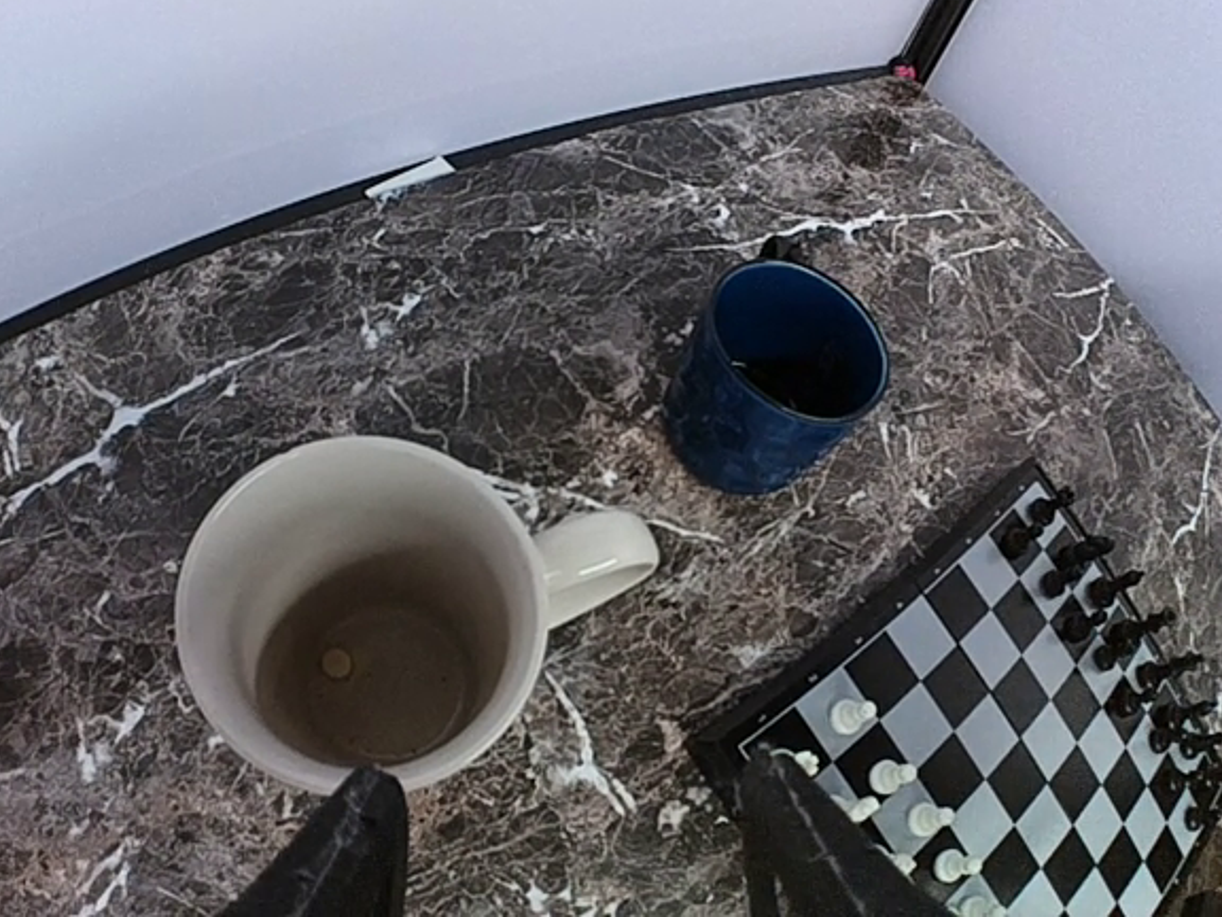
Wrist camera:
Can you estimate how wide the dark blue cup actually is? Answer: 3.1 inches
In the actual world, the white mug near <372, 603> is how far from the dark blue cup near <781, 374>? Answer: 9.2 inches
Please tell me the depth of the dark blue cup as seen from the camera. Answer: 14.6 inches
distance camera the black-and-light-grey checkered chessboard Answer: 10.6 inches
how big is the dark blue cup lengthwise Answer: 4.5 inches
